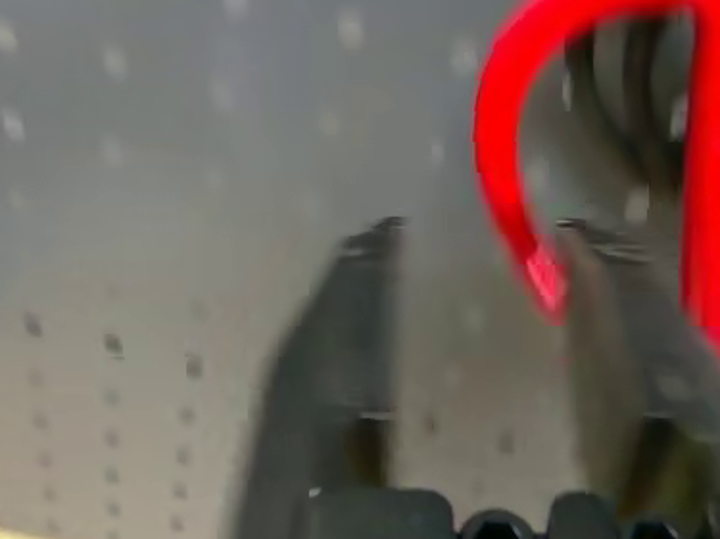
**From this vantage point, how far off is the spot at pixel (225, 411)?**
24.5 centimeters

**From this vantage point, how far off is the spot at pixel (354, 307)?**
9.9 centimeters

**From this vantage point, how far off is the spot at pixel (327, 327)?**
9.6 centimeters

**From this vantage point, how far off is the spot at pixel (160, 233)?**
19.9 centimeters

